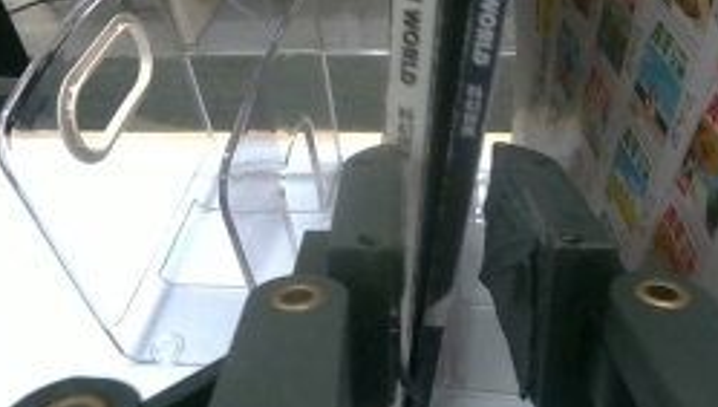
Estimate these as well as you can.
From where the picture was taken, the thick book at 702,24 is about 141 mm away.
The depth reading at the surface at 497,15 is 83 mm.
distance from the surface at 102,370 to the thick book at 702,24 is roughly 293 mm
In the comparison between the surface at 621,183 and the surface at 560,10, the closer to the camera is the surface at 621,183.
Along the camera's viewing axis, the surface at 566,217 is 80 mm out.
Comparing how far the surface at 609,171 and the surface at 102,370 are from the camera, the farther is the surface at 102,370.
